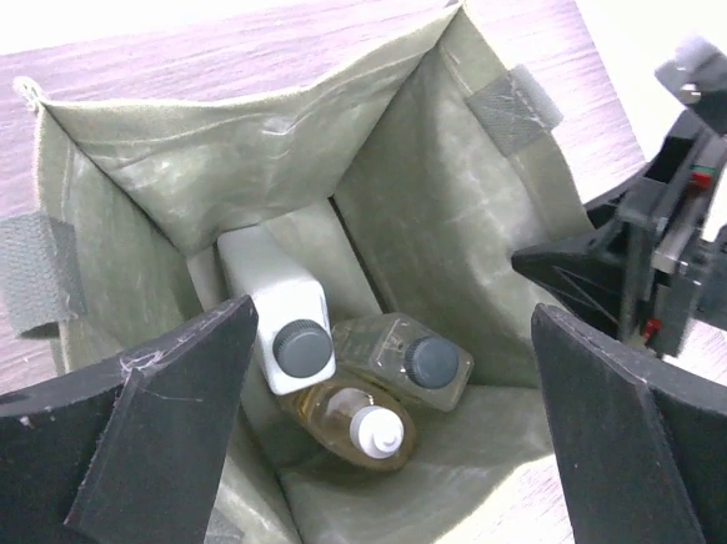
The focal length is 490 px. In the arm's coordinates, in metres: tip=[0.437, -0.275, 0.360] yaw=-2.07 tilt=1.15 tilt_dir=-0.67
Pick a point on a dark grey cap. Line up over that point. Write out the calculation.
Dark grey cap: at (302, 349)
Spot straight below the gripper: (297, 338)
Gap right in the image: about 0.004 m
Gap up in the image: about -0.007 m
Image right, in the arm's axes = (cos(yaw), sin(yaw)) = (cos(-2.07), sin(-2.07)) = (-0.479, -0.878)
Image up, in the arm's axes = (-sin(yaw), cos(yaw)) = (0.878, -0.479)
Move = gap right * image right + gap up * image up = 0.004 * (-0.479, -0.878) + (-0.007) * (0.878, -0.479) = (-0.008, 0.000) m
Goal = tip + move = (0.437, -0.275) + (-0.008, 0.000) = (0.429, -0.275) m
Distance to move = sqrt((-0.008)^2 + 0.000^2) = 0.008 m
Already lined up (within 0.02 m)? 0.008 < 0.02, so yes
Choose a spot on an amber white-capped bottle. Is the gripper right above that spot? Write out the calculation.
Amber white-capped bottle: at (350, 424)
Spot straight below the gripper: (297, 338)
Gap right in the image: about 0.042 m
Gap up in the image: about -0.054 m
Image right, in the arm's axes = (cos(yaw), sin(yaw)) = (cos(-2.07), sin(-2.07)) = (-0.479, -0.878)
Image up, in the arm's axes = (-sin(yaw), cos(yaw)) = (0.878, -0.479)
Move = gap right * image right + gap up * image up = 0.042 * (-0.479, -0.878) + (-0.054) * (0.878, -0.479) = (-0.068, -0.011) m
Goal = tip + move = (0.437, -0.275) + (-0.068, -0.011) = (0.369, -0.286) m
Distance to move = sqrt((-0.068)^2 + (-0.011)^2) = 0.069 m
Lined up (within 0.02 m)? 0.069 >= 0.02, so no
